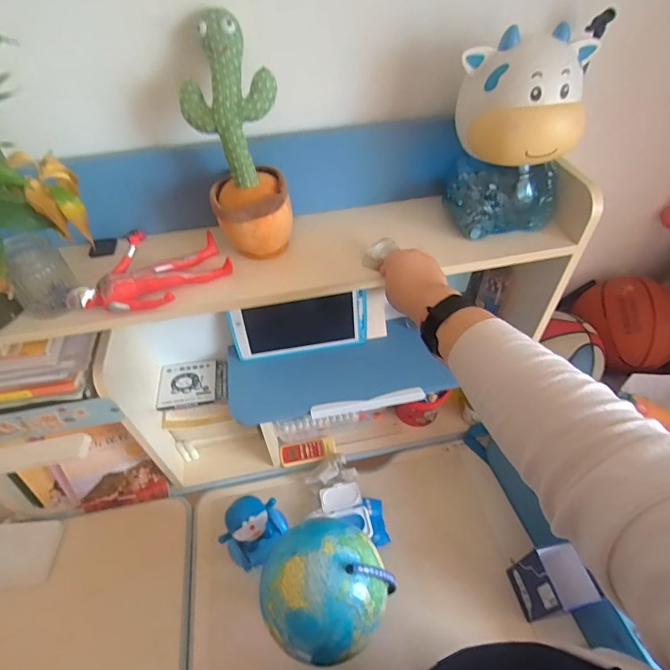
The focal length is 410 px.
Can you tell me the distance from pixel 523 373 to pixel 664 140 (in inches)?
36.01

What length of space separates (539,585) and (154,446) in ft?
2.529

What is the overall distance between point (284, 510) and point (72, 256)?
0.658 metres

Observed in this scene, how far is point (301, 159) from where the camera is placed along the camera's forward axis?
72.3 centimetres

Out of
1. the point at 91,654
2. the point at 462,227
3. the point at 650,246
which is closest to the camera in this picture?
the point at 462,227

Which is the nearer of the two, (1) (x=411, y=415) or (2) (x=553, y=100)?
(2) (x=553, y=100)

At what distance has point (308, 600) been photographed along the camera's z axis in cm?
55.4

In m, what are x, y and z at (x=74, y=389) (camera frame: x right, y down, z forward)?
(-0.418, 0.088, 0.659)

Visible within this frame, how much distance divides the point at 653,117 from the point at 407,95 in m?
0.677

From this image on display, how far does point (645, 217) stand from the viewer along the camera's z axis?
1.007 metres

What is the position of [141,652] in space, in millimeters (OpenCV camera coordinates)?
(-407, 665, 861)

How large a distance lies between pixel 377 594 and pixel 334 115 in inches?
30.30

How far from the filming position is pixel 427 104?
2.060 feet

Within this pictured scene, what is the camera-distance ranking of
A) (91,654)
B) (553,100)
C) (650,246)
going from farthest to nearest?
(650,246) → (91,654) → (553,100)

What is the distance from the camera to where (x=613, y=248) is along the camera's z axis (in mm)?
1104

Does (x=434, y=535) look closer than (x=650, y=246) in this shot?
Yes

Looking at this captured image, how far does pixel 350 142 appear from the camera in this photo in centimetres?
69.2

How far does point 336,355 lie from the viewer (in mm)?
973

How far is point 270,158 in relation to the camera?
2.376ft

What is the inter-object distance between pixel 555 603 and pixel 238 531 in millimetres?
539

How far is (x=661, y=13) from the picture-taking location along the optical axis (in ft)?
2.912

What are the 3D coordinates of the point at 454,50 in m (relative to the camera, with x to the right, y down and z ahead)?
(0.165, -0.392, 0.566)

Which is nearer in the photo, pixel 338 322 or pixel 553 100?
pixel 553 100
